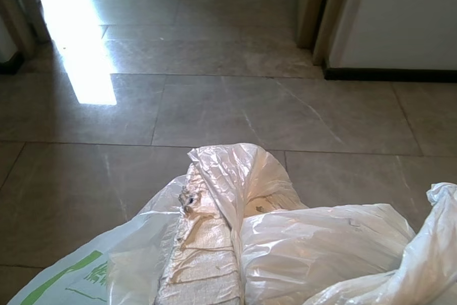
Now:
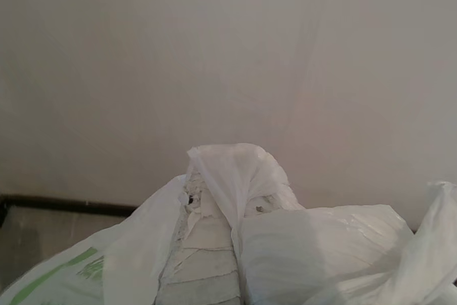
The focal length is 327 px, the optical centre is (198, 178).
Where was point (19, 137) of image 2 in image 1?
out of view
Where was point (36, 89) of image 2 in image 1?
out of view
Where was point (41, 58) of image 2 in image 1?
out of view
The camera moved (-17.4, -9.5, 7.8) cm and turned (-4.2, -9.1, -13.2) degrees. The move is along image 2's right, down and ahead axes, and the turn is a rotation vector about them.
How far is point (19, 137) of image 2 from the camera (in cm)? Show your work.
In image 1: out of view, so can't triangulate
Estimated depth ≈ 60.6 cm
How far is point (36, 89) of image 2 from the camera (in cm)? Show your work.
In image 1: out of view, so can't triangulate
Estimated depth ≈ 50.0 cm
